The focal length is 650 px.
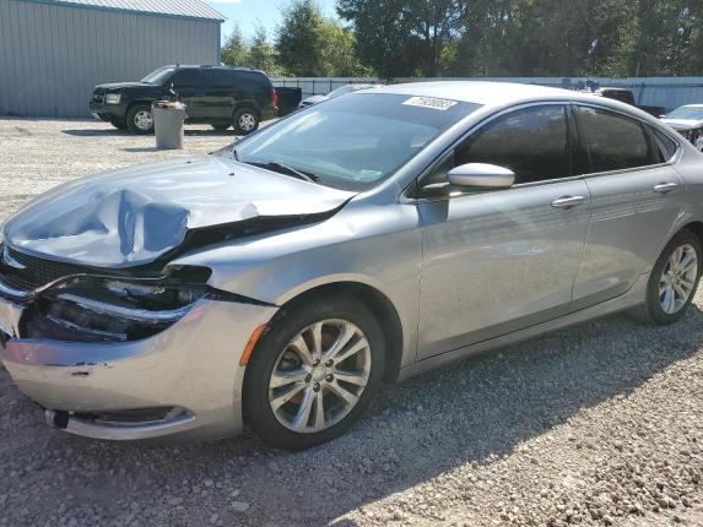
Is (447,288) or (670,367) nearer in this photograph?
(447,288)

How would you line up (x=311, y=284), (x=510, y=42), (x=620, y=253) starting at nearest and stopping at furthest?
1. (x=311, y=284)
2. (x=620, y=253)
3. (x=510, y=42)

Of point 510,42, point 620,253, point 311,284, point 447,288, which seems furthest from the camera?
point 510,42

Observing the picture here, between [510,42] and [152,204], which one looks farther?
[510,42]

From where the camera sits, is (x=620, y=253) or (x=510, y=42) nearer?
(x=620, y=253)

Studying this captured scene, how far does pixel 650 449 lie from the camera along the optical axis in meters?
3.13

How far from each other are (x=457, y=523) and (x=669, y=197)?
2844 millimetres

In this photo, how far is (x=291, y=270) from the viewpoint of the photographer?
8.70 ft

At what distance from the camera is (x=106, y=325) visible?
253cm

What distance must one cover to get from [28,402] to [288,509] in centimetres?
151

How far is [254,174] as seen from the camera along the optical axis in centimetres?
343

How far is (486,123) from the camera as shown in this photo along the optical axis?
3.44m

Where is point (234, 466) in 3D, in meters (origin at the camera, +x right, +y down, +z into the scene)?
(-0.51, 0.89, 2.82)

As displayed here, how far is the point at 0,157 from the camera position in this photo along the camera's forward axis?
1175 cm

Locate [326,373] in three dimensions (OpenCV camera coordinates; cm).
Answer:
(-11, 49, 290)

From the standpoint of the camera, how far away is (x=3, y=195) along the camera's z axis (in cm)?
808

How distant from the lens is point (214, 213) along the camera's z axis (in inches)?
108

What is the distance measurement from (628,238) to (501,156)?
1194 millimetres

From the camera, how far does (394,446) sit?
9.95ft

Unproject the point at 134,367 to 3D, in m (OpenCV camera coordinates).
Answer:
(-0.82, 0.39, 2.45)

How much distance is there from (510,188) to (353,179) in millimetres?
893

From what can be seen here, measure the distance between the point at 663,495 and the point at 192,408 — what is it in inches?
80.9

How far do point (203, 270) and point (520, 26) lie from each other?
122 ft
